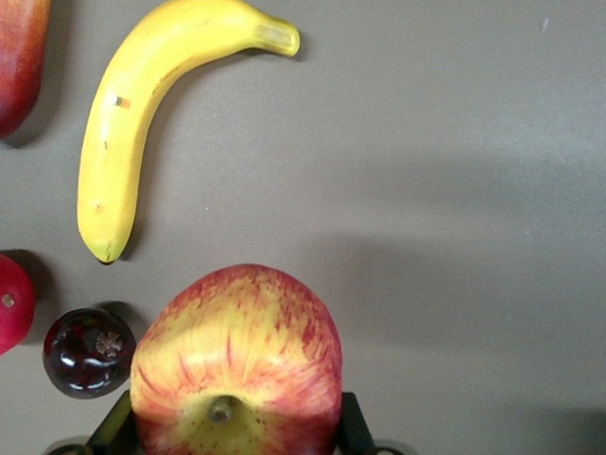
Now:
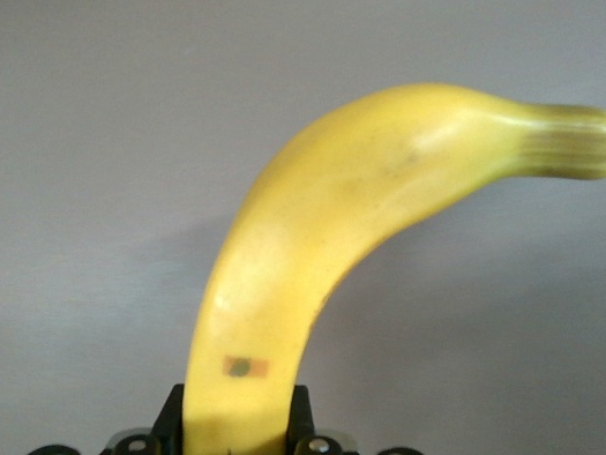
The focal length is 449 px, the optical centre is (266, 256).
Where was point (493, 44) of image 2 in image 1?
out of view
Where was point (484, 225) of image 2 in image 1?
out of view
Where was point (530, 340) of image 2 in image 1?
[599, 233]
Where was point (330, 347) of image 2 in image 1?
[429, 177]
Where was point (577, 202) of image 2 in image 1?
out of view
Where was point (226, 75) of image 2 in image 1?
out of view
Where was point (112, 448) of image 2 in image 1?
on the gripper
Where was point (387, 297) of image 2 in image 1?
[498, 151]
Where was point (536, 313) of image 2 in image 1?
out of view
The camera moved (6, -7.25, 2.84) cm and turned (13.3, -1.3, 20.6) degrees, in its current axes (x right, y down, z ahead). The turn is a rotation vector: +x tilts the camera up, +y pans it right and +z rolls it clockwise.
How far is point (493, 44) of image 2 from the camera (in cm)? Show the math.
Same point in image 1: out of view, so can't triangulate
Depth by eye ~ 25.0 cm
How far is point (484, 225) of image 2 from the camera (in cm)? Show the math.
Same point in image 1: out of view, so can't triangulate
Depth by eye ~ 25.3 cm
